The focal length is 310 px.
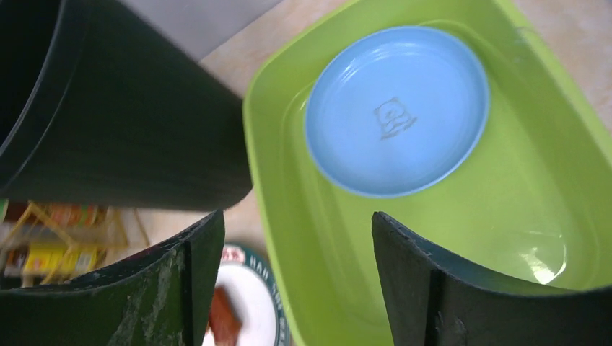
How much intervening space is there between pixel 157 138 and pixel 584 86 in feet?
1.299

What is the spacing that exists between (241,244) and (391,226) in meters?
0.341

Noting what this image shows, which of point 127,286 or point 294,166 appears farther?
point 294,166

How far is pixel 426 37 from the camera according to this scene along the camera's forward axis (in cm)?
34.2

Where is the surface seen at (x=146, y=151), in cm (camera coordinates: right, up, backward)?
(-14.4, 2.1, -27.9)

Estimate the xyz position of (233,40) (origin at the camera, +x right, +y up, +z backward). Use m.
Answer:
(-0.125, 0.232, -0.533)

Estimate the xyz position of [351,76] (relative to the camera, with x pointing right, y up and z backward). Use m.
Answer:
(0.056, 0.124, -0.388)

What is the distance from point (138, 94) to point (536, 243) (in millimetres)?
368

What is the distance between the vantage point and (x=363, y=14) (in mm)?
348

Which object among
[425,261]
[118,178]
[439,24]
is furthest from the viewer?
[439,24]

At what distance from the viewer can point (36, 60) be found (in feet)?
1.097

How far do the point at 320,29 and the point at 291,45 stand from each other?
38 mm

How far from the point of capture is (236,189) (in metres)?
0.412

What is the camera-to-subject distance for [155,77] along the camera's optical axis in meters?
0.274

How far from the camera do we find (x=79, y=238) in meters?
0.482

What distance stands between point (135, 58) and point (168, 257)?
228mm

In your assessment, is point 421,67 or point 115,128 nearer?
point 115,128

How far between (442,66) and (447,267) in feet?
1.034

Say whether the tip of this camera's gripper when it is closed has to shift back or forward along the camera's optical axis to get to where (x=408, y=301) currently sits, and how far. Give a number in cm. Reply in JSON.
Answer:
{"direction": "back", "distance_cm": 5.0}

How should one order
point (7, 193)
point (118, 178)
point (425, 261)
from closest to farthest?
point (425, 261)
point (7, 193)
point (118, 178)

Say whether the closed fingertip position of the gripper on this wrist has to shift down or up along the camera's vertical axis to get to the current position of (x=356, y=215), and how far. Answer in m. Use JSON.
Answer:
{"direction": "down", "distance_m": 0.026}

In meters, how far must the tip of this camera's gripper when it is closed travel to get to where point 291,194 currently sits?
0.228

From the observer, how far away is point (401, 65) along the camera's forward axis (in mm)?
362

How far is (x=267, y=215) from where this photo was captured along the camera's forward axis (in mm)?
323

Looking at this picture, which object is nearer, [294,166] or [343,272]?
[343,272]

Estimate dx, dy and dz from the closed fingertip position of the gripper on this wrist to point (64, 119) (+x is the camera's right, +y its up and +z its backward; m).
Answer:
(-0.164, 0.059, -0.065)

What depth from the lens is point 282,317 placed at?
1.184ft
